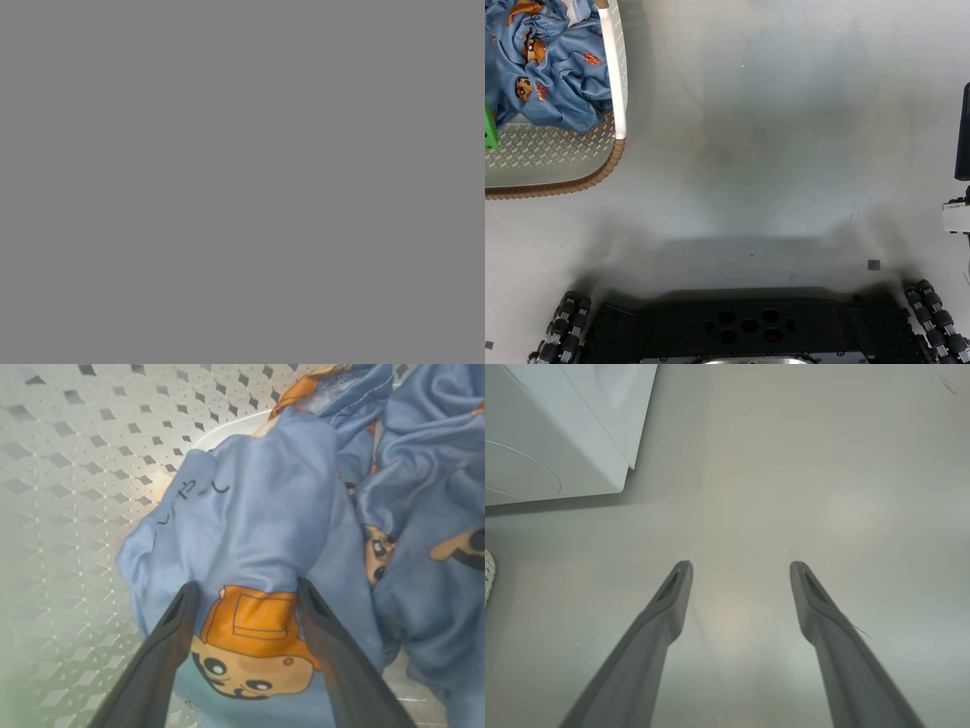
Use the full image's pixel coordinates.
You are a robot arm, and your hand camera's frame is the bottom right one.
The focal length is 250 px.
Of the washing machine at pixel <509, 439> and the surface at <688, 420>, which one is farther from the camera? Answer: The surface at <688, 420>.
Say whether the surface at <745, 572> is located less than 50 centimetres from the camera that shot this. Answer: Yes.
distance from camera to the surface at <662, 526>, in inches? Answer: 12.5 inches.
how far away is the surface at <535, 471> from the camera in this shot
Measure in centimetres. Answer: 27.1 centimetres.
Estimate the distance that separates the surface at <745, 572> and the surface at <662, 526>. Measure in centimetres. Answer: 12.3 centimetres.
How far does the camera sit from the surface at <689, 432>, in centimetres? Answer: 38.2 centimetres.
